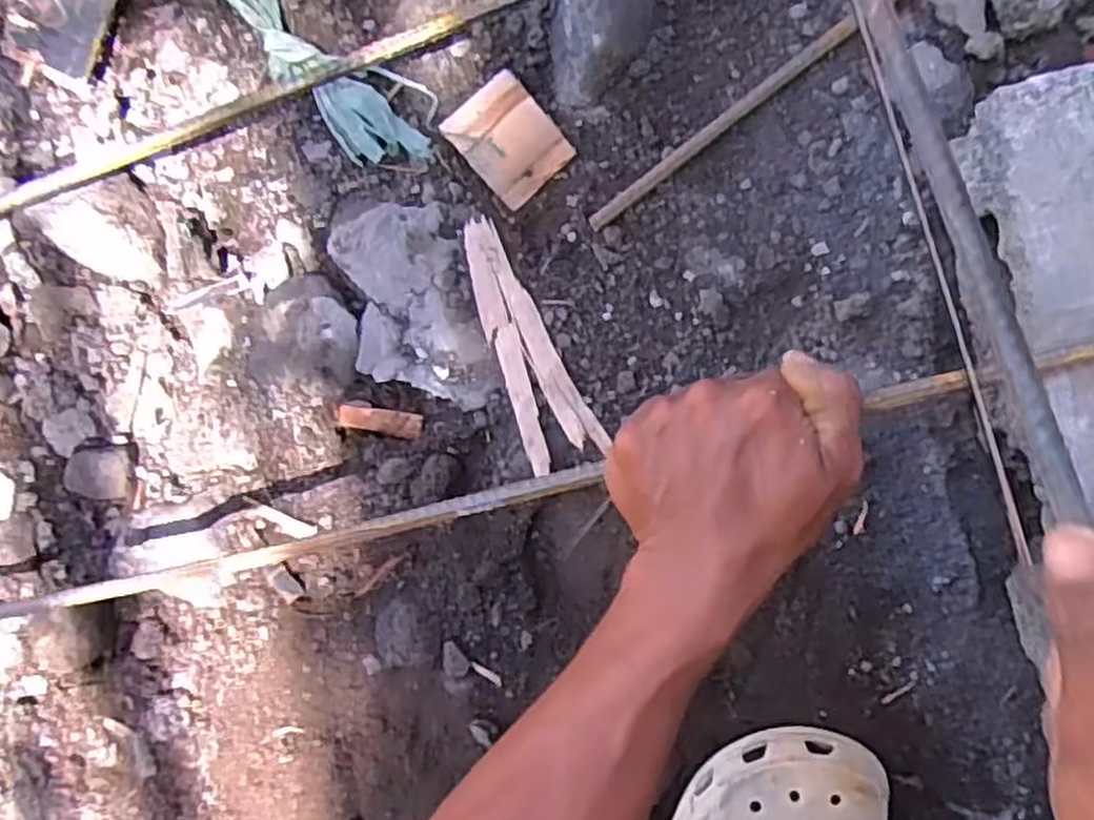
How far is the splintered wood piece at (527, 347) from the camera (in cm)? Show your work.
Endpoints: (482, 216), (603, 455)
True size ~ 17.0 cm
Size in the image = sqrt((603 - 482)**2 + (455 - 216)**2) = 268 px
Focal length ~ 800 px
Depth = focal length * true size / size in the image = 800 * 17.0 / 268 = 50.7 cm
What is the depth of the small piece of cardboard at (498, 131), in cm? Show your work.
Endpoints: (469, 97), (546, 182)
True size ~ 7.2 cm
Size in the image = sqrt((546 - 469)**2 + (182 - 97)**2) = 115 px
Depth = focal length * true size / size in the image = 800 * 7.2 / 115 = 50.1 cm
